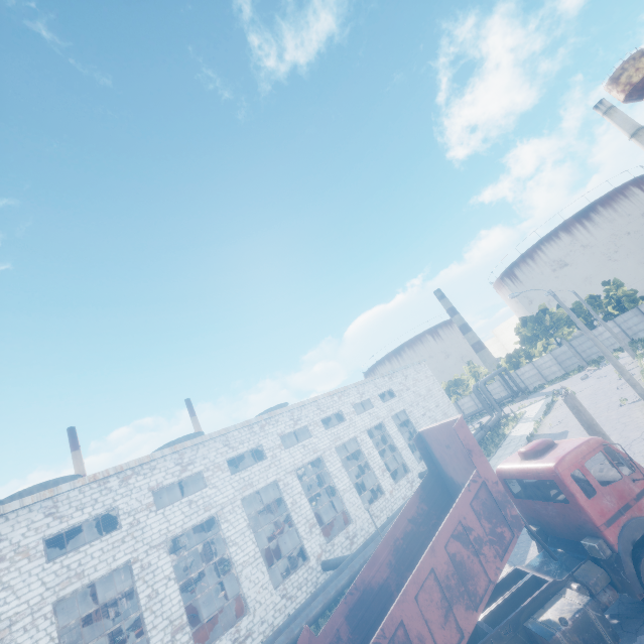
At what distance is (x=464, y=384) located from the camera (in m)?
62.2

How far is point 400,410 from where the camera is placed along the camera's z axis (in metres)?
34.7

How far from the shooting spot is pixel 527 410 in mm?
38076

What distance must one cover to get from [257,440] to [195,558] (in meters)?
19.1

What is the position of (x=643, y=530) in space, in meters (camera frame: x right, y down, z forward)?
(7.58, 4.94, 7.57)

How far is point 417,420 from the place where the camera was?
35.4 metres

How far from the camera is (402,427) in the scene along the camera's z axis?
120 ft

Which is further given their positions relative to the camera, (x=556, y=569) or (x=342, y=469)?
(x=342, y=469)

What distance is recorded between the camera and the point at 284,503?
21.5 m

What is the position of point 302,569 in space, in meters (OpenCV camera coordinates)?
(-1.17, 15.16, 19.59)

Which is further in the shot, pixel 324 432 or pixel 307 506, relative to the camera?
pixel 324 432

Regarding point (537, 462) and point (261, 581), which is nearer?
point (537, 462)

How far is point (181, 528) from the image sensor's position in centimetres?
1726

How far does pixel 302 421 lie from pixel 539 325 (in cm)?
4224

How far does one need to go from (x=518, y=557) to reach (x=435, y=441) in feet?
23.2

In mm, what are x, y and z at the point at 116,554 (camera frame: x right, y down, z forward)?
(-9708, 11032, 15194)

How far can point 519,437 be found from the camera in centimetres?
2856

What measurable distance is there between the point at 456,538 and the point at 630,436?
54.6ft

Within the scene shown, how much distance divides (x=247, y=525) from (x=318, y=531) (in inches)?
205

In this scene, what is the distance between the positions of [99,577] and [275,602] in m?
9.08

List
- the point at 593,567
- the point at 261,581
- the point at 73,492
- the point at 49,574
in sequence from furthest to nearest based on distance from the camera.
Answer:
the point at 261,581 → the point at 73,492 → the point at 49,574 → the point at 593,567

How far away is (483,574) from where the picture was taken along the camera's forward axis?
6.92 meters

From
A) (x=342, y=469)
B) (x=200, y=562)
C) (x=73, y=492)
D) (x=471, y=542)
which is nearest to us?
(x=471, y=542)
